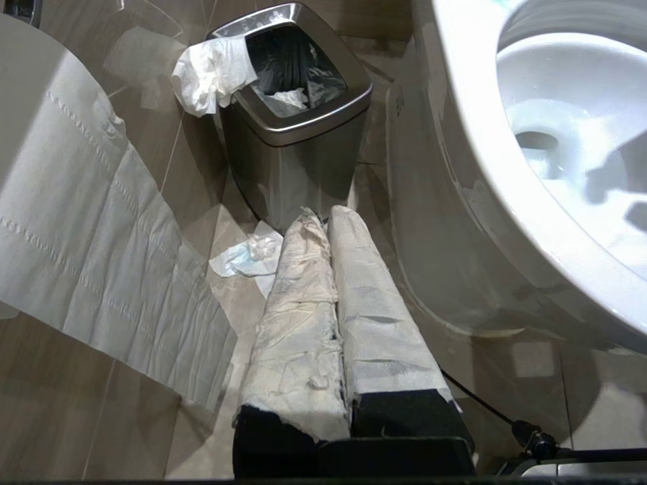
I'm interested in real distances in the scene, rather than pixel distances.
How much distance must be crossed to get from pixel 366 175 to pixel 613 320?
616 millimetres

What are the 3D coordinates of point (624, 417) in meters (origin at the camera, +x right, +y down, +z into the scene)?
(0.495, 0.289, 0.757)

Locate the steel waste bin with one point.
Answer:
(297, 114)

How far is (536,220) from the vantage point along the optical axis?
0.38m

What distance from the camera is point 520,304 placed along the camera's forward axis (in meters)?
0.53

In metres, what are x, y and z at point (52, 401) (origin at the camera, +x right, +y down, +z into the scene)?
(-0.219, 0.129, 0.329)

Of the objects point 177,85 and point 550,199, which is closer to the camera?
point 550,199

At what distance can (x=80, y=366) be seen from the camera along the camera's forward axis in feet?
1.20

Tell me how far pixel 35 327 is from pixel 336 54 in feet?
1.73

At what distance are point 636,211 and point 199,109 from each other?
563 mm

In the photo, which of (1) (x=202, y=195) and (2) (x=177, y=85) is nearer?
(2) (x=177, y=85)

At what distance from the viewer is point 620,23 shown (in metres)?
0.56

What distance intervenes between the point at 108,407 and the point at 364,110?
48.2cm

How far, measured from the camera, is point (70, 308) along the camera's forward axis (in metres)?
0.18

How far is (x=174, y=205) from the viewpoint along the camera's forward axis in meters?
0.59

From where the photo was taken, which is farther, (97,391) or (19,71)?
(97,391)

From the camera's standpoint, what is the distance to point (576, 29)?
0.57 meters

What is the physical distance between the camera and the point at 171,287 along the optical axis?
315 millimetres
